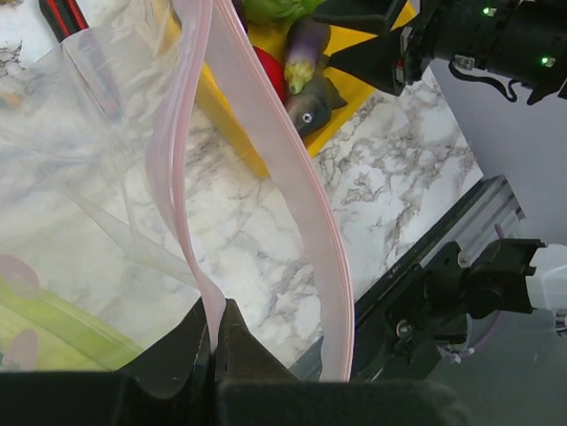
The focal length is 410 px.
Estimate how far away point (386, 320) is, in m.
0.548
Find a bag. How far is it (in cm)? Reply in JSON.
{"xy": [50, 252], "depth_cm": 36.5}
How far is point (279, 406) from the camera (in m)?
0.032
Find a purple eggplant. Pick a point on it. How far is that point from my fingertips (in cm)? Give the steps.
Where the fingertips would meet: at (216, 308), depth ≈ 14.9 cm
Purple eggplant: at (309, 36), depth ≈ 44.4 cm
Forward = object depth − fingertip depth = 44.4 − 14.9 = 29.5 cm
Right of the fingertips ≈ 8.8 cm
Down from the fingertips ≈ -25.9 cm
Straight-line distance = √(forward² + right² + down²) = √(29.5² + 8.8² + (-25.9)²) = 40.2 cm
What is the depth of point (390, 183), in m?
0.596
